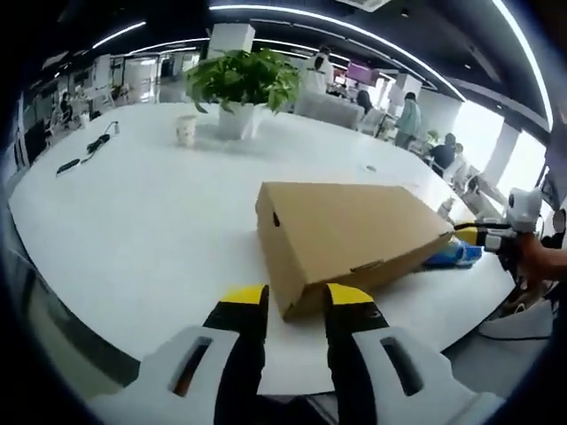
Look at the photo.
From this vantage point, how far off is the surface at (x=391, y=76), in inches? About 191.7 in.
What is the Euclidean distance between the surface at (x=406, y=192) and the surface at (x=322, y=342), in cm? About 29.4 cm.
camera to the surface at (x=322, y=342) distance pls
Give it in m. About 0.177 m.
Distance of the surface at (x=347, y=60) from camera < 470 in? Yes.
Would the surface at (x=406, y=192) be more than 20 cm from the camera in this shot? Yes.
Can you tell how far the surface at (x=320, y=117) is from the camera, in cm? About 117.4 cm.
